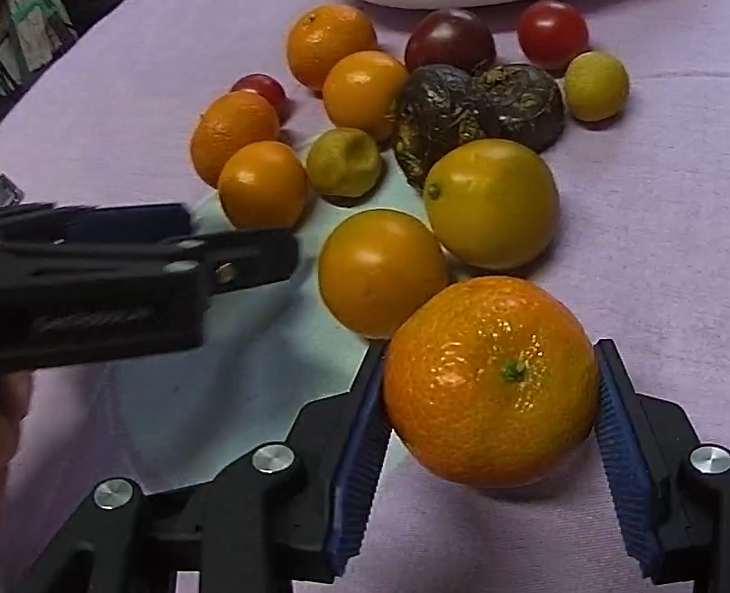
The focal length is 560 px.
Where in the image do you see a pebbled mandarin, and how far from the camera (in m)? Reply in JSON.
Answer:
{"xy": [491, 411], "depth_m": 0.095}

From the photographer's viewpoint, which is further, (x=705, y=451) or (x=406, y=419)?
(x=406, y=419)

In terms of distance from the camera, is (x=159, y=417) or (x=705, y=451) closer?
(x=705, y=451)

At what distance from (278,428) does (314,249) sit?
6.9cm

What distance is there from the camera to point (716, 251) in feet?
0.455

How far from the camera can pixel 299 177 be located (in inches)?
8.06

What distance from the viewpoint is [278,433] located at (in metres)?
0.167

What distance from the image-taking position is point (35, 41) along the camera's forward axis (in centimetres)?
160.8

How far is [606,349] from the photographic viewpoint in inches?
4.15

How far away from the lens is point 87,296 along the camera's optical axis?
0.375 feet

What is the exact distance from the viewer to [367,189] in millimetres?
206

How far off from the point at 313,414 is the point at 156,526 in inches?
1.39

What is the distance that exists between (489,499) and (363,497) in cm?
5.5

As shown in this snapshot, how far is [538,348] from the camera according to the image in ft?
0.316

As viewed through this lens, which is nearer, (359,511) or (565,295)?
(359,511)

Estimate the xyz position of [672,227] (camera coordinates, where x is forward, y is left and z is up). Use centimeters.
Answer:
(15.0, -9.3, 1.9)

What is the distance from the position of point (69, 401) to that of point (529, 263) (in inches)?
7.75

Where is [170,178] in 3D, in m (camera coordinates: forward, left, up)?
(0.278, 0.105, 0.058)
